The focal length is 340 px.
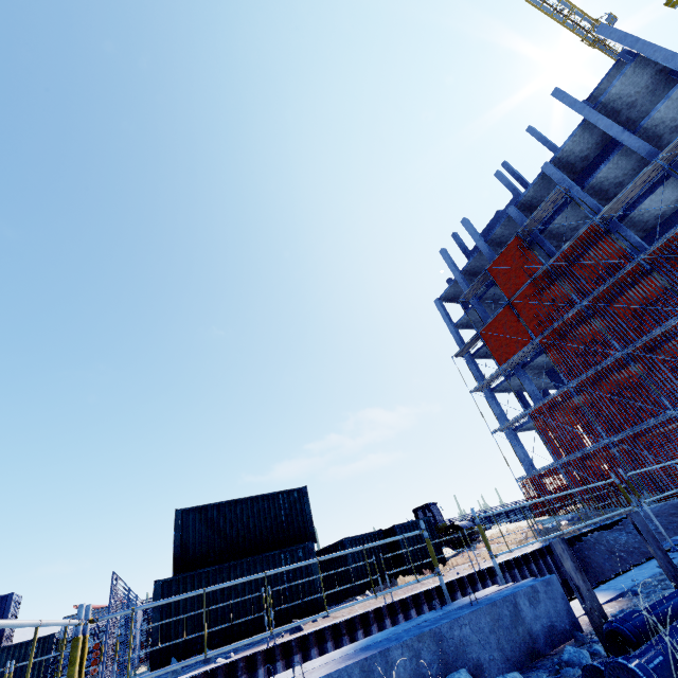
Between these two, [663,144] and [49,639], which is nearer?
[49,639]

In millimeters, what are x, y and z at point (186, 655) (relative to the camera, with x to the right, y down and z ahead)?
(-5104, 10618, 11383)

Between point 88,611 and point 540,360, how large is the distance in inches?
1269

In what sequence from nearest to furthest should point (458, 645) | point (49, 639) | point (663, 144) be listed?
point (458, 645) < point (49, 639) < point (663, 144)

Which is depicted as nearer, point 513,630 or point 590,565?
point 513,630

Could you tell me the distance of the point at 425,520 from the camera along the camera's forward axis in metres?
19.0

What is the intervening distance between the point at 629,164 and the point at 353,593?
32911 millimetres

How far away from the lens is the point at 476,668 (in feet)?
9.75

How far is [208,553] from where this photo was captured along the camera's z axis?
47.3 feet

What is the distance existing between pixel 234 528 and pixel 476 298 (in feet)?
95.9

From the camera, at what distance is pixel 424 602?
1147 centimetres

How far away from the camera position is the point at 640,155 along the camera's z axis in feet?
78.4

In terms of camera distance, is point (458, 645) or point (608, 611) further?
point (608, 611)

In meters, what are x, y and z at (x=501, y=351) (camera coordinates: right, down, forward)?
(13.74, 1.03, 28.64)

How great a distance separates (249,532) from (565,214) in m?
31.0

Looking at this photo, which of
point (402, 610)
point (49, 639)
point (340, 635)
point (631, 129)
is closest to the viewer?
point (340, 635)

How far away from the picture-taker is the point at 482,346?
3322 cm

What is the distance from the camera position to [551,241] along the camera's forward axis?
29.0m

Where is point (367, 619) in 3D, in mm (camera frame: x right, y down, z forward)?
(882, 8808, 10656)

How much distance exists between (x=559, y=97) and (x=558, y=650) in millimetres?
35507

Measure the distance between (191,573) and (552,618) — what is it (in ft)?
44.0

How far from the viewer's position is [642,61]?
22.7 metres

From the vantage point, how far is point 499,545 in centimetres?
1831
